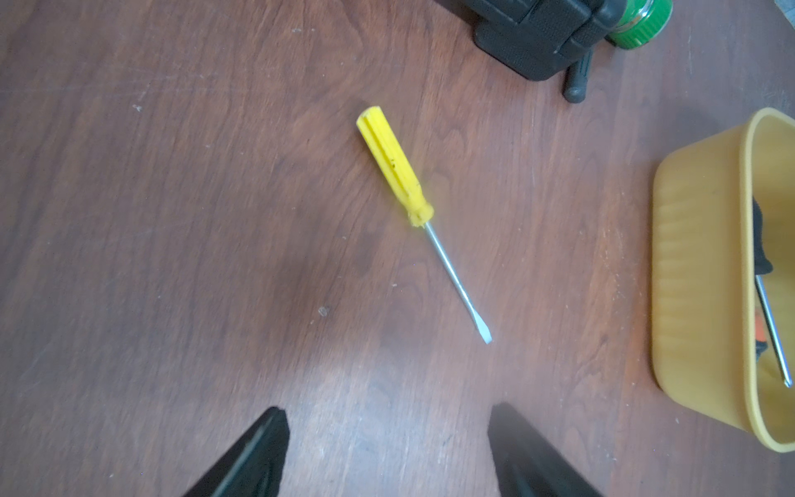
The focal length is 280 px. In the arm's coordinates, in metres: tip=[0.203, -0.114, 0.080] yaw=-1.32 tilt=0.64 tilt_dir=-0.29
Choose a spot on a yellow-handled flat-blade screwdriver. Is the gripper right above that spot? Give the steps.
Yellow-handled flat-blade screwdriver: at (374, 126)
Going straight down, the gripper lands at: (347, 354)
Offset right in the image ≈ 0.010 m
Offset up in the image ≈ 0.122 m
Image right, in the arm's axes = (cos(yaw), sin(yaw)) = (cos(-1.32), sin(-1.32)) = (0.248, -0.969)
Image up, in the arm's axes = (-sin(yaw), cos(yaw)) = (0.969, 0.248)
Move = offset right × image right + offset up × image up = 0.010 × (0.248, -0.969) + 0.122 × (0.969, 0.248) = (0.121, 0.021) m
New position = tip + move = (0.203, -0.114) + (0.121, 0.021) = (0.324, -0.093) m
Length of the move = √(0.121² + 0.021²) = 0.123 m
Lined up (within 0.02 m)? 0.123 ≥ 0.02, so no
